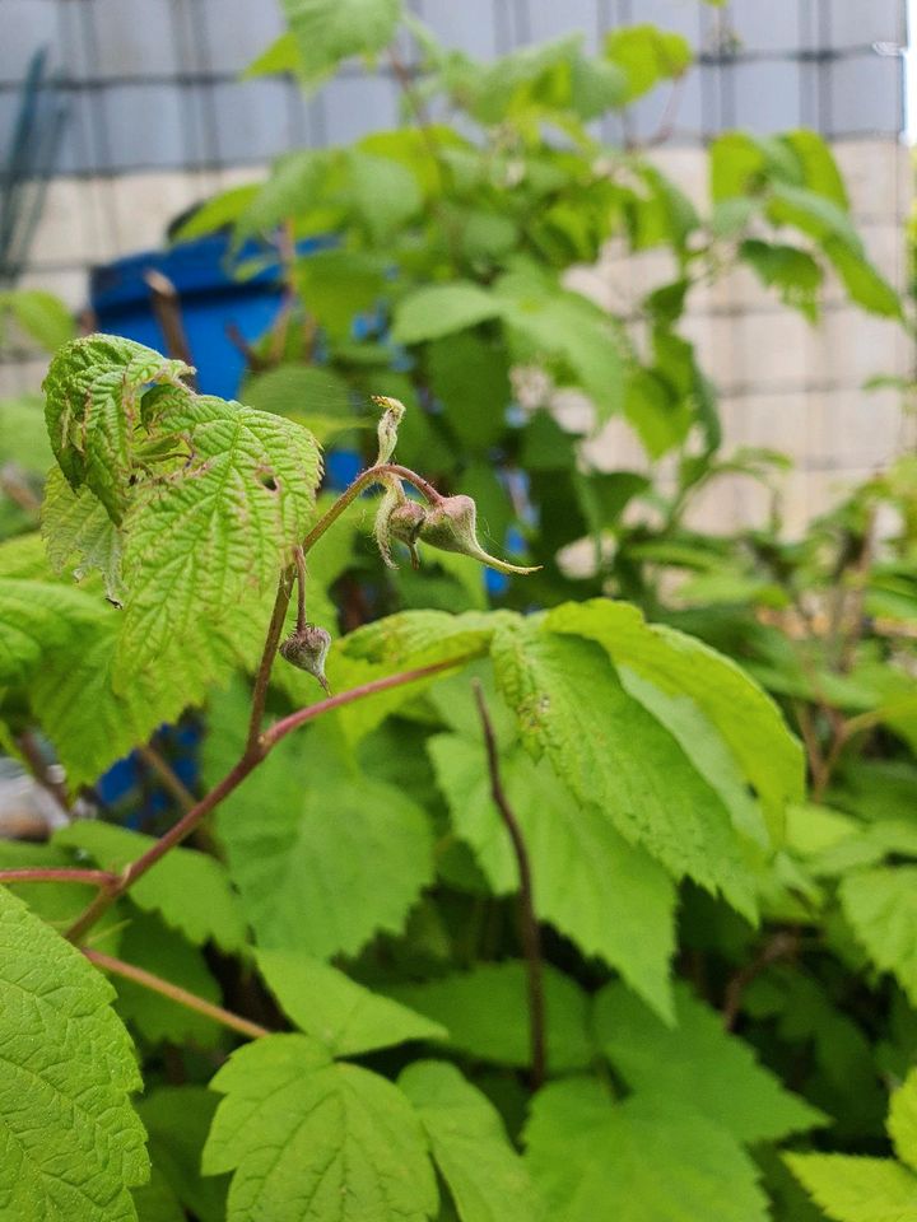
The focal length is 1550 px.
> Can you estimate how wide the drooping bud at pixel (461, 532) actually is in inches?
0.3
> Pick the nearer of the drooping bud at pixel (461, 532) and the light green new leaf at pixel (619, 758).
drooping bud
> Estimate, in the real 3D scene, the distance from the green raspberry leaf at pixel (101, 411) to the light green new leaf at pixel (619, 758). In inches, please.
4.7
